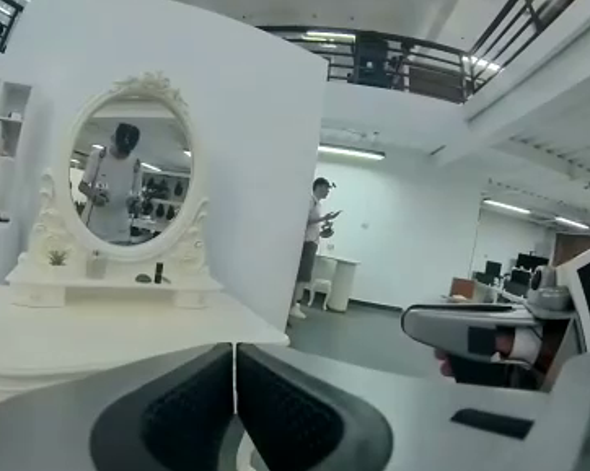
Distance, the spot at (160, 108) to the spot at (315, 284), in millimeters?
About 3394 mm, straight-line.
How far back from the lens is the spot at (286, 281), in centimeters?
About 129.1 cm.
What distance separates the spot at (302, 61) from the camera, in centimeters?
Maybe 123.3 cm.
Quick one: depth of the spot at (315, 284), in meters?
Roughly 3.825 m from the viewpoint.
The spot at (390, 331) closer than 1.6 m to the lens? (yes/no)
no
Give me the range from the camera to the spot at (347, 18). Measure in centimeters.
About 373.5 cm.
